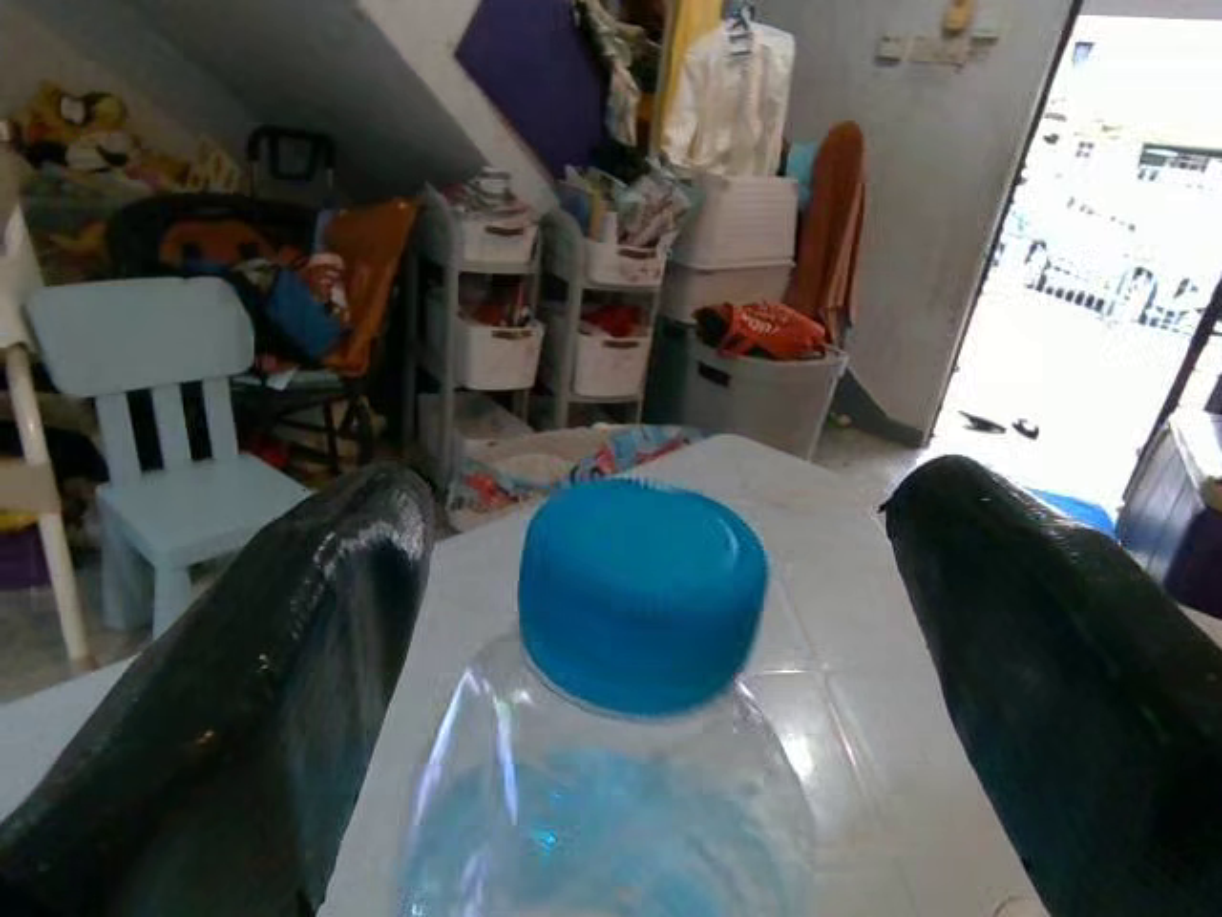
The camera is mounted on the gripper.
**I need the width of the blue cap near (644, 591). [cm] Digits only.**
2.6

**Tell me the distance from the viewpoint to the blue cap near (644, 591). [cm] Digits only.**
7.7

